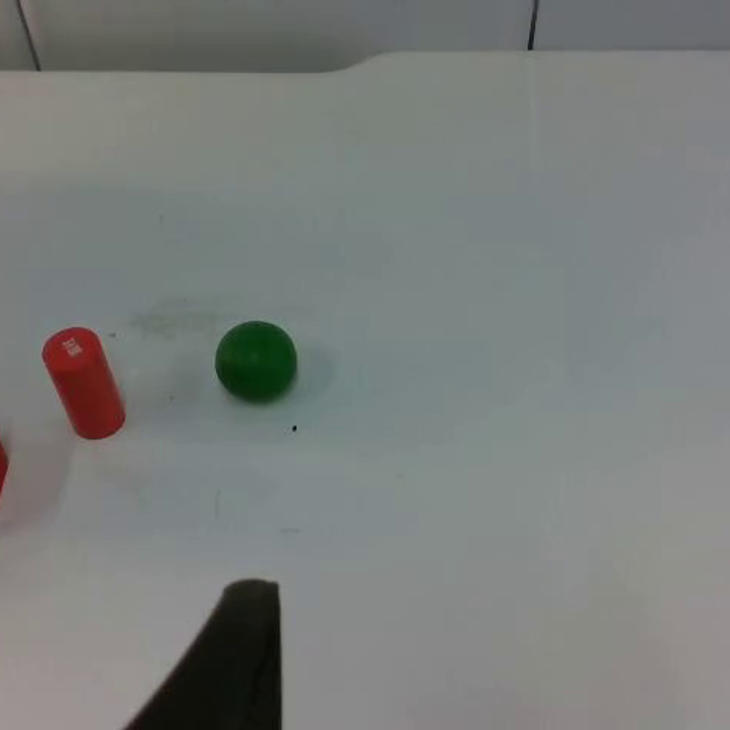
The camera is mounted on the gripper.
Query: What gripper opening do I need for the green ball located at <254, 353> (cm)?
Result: I'd put it at 4.2 cm.
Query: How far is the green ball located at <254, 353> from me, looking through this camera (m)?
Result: 0.486 m or so.
